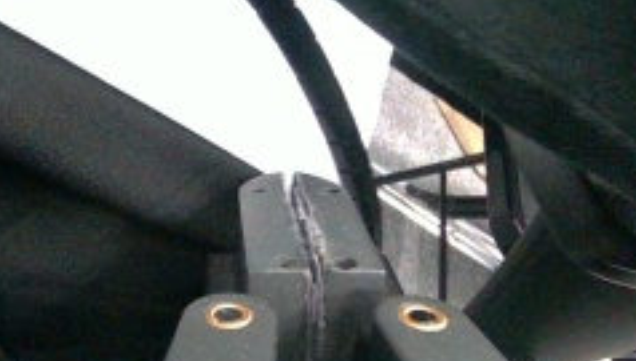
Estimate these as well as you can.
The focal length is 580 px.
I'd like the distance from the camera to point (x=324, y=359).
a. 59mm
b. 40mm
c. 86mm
c
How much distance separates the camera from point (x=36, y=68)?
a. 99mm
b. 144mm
b
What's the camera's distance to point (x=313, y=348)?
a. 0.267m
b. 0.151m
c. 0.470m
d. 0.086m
d
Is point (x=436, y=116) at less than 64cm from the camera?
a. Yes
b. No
b
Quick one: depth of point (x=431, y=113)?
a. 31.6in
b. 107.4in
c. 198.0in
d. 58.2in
d
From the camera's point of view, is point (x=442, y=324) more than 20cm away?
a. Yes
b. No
b
